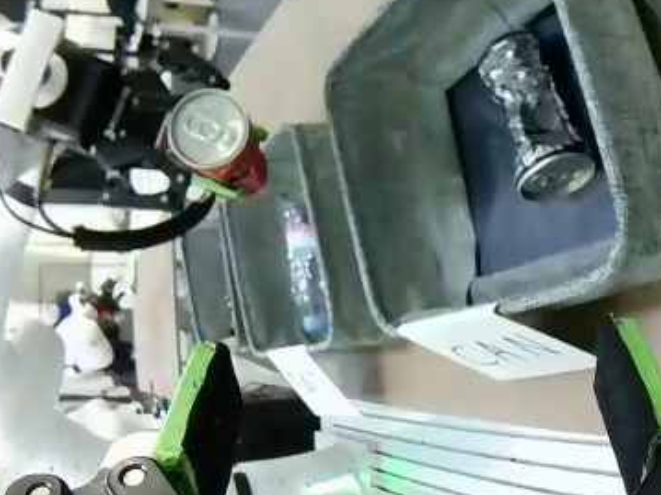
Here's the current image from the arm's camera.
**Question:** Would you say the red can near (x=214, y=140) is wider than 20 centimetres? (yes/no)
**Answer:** no

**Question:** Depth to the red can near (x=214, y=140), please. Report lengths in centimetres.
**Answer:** I'd estimate 42.2 centimetres.

